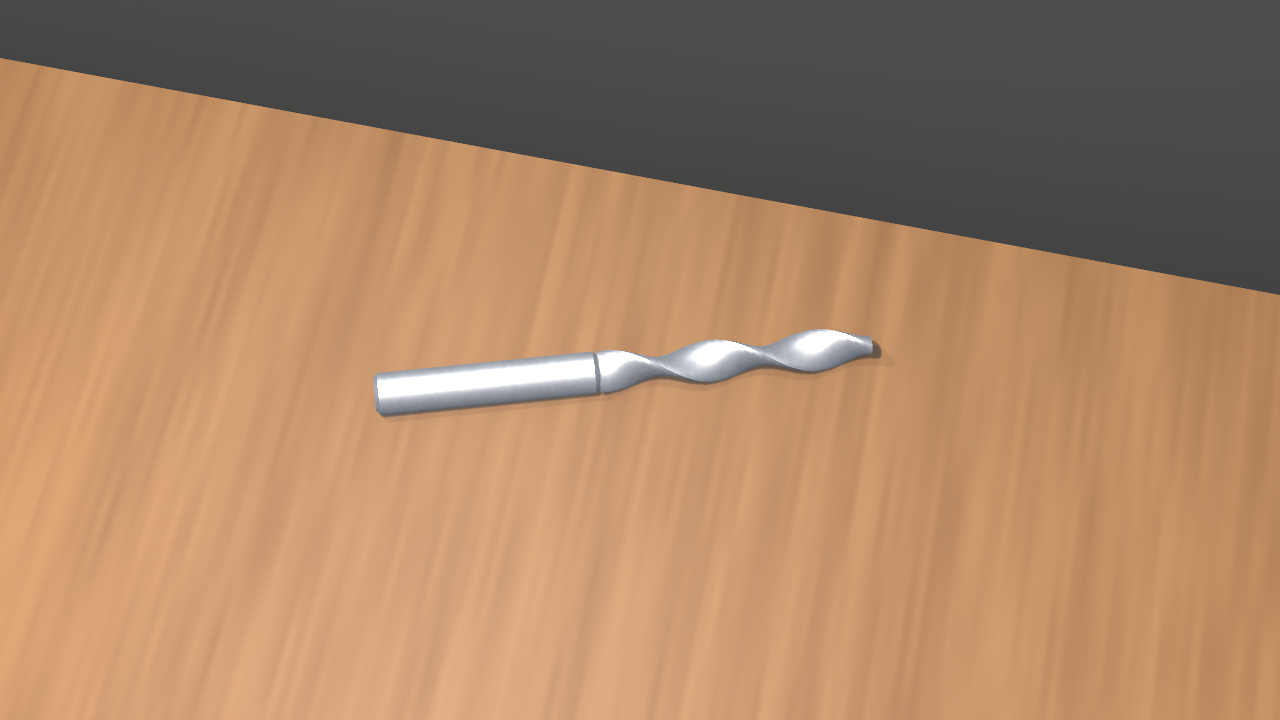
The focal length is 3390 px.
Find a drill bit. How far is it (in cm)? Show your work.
Position in the image: (603, 371)
Opposite edges: (374, 394), (871, 344)
Span in the image = √((871 − 374)² + (394 − 344)²) = 500 px
Physical span ≈ 7.9 cm
Distance from the camera = focal length × physical span / span in the image = 3390 × 7.9 / 500 = 53.6 cm
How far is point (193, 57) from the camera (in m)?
0.569
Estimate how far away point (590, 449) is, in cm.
53.1
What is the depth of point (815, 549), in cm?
51.9
